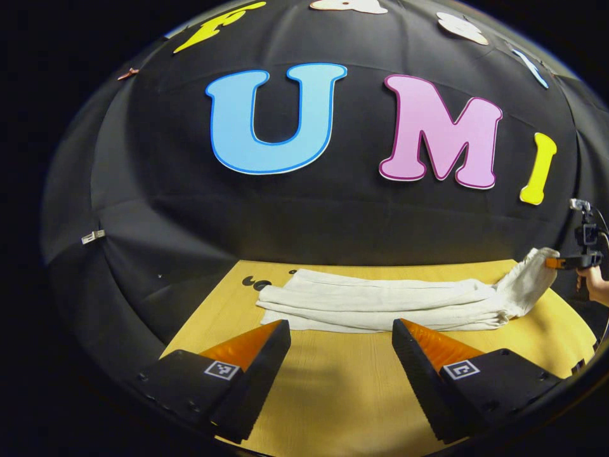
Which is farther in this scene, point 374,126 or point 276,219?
point 276,219

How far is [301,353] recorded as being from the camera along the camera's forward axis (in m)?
0.324

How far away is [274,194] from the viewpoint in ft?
1.628

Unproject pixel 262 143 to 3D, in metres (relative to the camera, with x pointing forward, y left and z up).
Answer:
(0.418, 0.102, 0.217)

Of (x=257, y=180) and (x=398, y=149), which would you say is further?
(x=257, y=180)

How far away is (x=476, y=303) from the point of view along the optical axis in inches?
13.68

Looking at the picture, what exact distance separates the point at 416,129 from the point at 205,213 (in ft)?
1.995

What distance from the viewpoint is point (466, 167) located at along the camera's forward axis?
36.0cm

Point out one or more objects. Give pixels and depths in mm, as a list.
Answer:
- wooden table [342, 381]: 249 mm

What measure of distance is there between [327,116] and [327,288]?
1.604 feet

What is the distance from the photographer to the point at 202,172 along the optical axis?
47.9 cm

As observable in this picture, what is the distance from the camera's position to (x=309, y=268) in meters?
0.649

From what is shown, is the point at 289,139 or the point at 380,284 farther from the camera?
the point at 380,284

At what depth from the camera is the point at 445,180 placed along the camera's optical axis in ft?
1.293

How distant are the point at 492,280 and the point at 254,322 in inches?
28.21

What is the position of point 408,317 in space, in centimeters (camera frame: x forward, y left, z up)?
(37.6, -22.6, -23.1)

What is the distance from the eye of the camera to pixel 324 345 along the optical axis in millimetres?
341

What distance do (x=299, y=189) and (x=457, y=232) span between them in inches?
18.48
